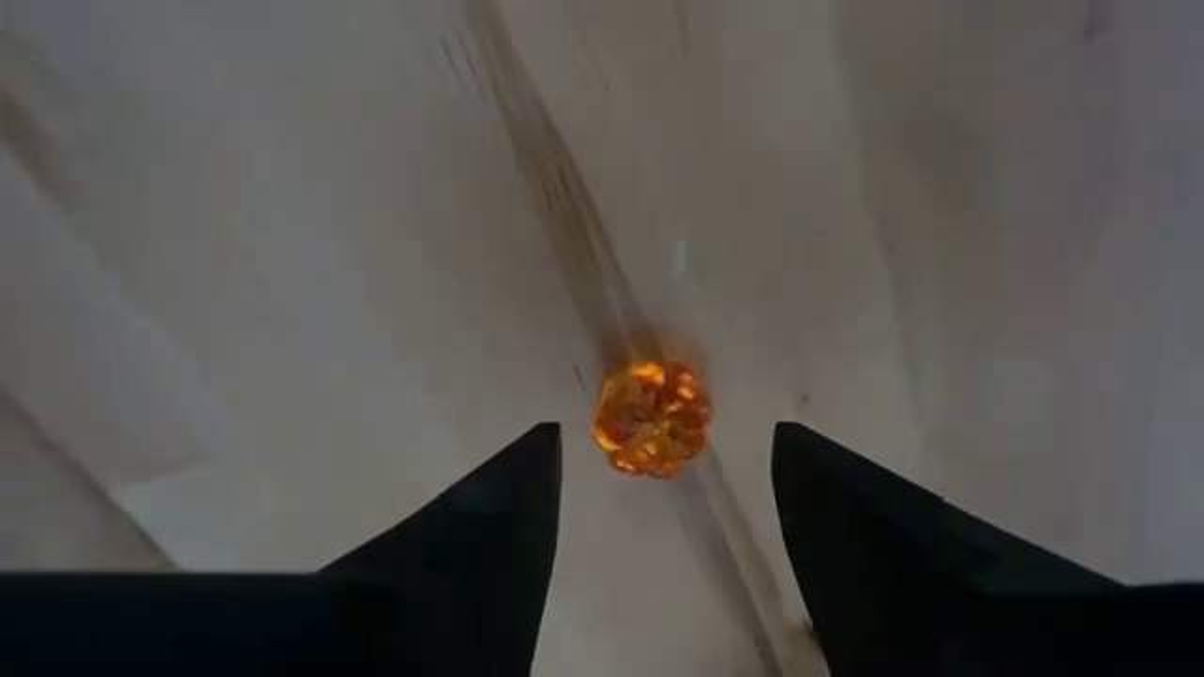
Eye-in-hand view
the tiny orange trinket real width (mm) = 23
the tiny orange trinket distance from viewpoint (mm) = 119
